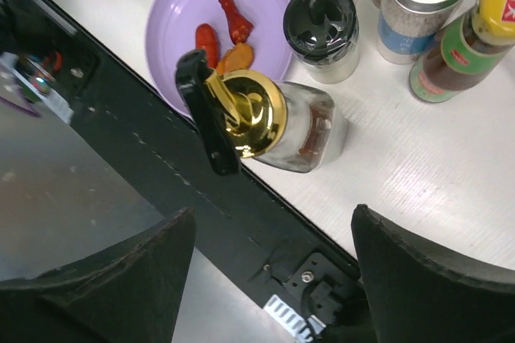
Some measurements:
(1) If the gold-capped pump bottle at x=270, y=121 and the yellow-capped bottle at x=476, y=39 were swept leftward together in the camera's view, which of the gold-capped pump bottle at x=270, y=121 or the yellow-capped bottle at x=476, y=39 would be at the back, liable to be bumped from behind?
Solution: The yellow-capped bottle
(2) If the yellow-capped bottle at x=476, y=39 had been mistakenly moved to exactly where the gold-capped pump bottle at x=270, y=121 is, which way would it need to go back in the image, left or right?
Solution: Right
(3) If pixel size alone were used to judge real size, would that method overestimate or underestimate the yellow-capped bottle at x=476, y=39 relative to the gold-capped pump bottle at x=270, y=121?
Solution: Underestimate
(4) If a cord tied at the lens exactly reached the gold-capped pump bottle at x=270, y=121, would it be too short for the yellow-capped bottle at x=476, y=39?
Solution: Yes
